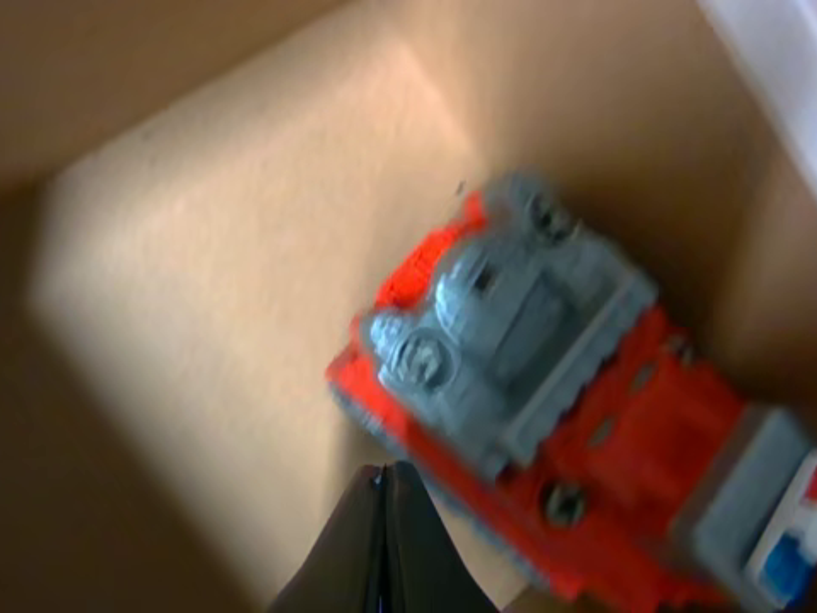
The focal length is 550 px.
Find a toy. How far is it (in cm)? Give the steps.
Position in the image: (516, 372)
Opposite edges: (502, 540), (684, 335)
Size in pixels = sqrt((684 - 502)^2 + (540 - 335)^2) = 274 px
Actual size ≈ 5.9 cm
Distance from the camera = focal length * actual size / size in pixels = 550 * 5.9 / 274 = 11.8 cm
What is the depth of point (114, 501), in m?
0.146
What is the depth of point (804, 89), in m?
0.087
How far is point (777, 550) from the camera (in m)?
0.091
